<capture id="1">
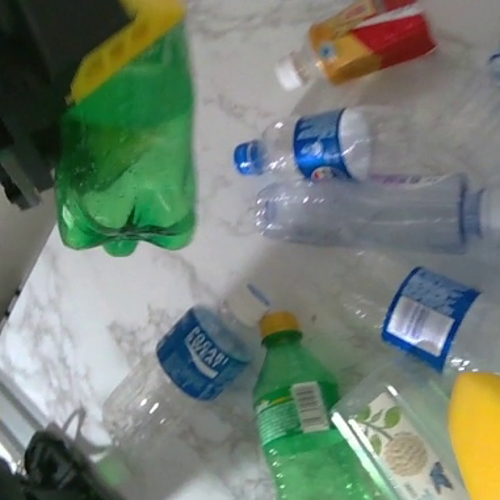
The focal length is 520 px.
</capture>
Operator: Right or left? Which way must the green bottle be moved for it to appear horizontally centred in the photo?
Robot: Right.
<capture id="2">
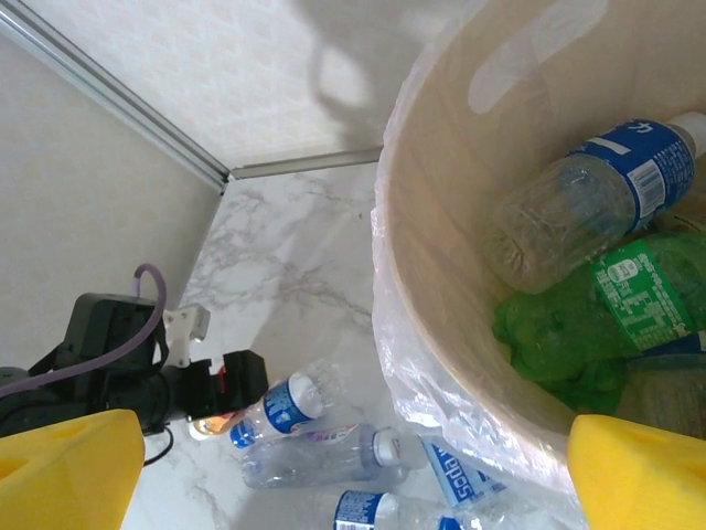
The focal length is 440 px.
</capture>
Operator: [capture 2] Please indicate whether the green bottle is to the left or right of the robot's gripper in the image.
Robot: Right.
